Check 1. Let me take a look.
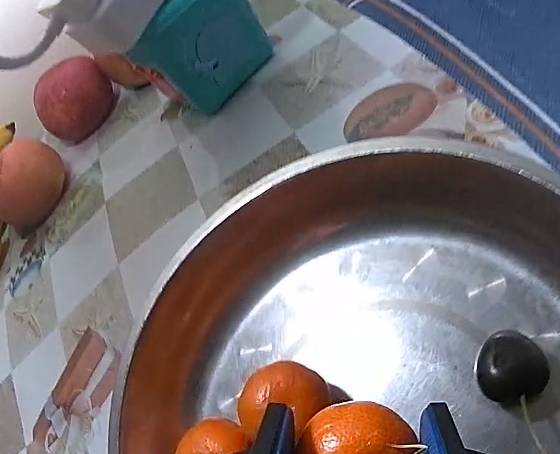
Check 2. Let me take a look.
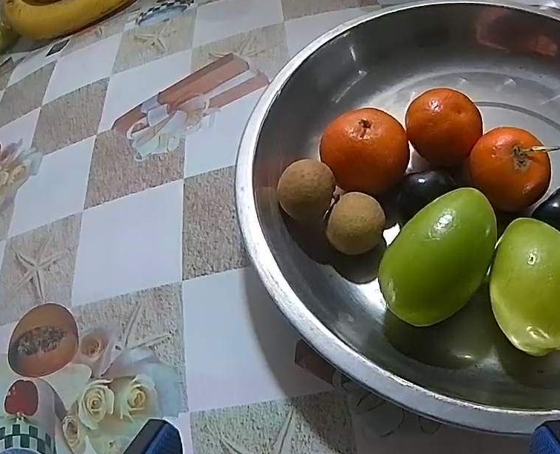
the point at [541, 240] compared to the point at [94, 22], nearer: the point at [541, 240]
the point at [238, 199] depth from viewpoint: 18.3 cm
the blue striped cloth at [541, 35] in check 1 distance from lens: 21.5 cm
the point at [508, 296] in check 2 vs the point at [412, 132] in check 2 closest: the point at [508, 296] in check 2
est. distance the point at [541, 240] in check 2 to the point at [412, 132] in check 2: 7.6 cm
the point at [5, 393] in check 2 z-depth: 20.1 cm
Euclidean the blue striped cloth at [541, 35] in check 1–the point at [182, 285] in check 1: 23.6 cm
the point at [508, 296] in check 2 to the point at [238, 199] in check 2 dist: 10.9 cm
